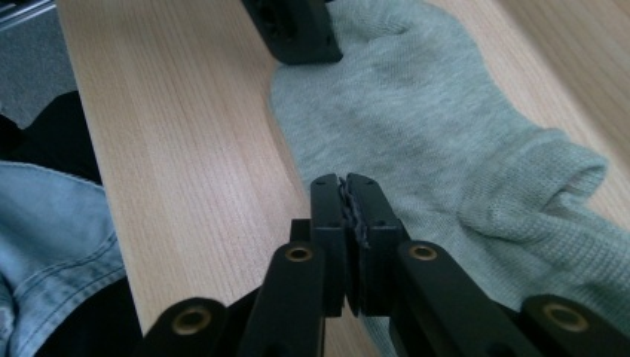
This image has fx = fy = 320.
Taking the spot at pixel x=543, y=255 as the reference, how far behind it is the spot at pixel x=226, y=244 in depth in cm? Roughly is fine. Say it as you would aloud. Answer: three centimetres
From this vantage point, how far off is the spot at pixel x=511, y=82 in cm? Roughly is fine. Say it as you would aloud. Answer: twelve centimetres
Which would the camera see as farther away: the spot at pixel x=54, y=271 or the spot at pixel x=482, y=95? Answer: the spot at pixel x=54, y=271
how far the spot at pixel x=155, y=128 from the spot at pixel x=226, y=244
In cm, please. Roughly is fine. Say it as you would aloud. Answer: six centimetres
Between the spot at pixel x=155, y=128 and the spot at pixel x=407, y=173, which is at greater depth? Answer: the spot at pixel x=155, y=128
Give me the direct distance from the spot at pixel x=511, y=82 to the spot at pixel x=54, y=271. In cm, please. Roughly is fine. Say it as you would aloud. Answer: twenty-five centimetres
